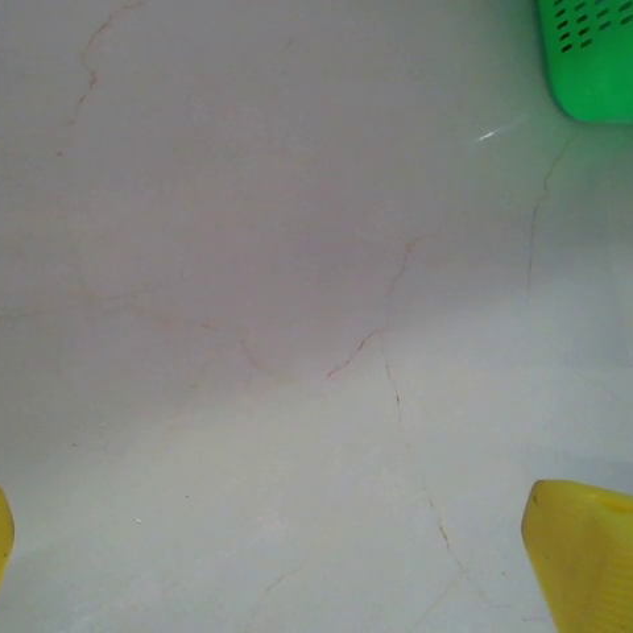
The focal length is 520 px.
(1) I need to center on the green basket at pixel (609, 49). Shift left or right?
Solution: right
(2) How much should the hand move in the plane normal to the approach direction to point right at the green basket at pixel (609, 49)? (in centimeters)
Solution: right 19.6 centimeters; up 8.2 centimeters
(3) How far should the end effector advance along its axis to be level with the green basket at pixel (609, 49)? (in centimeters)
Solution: 26.0 centimeters
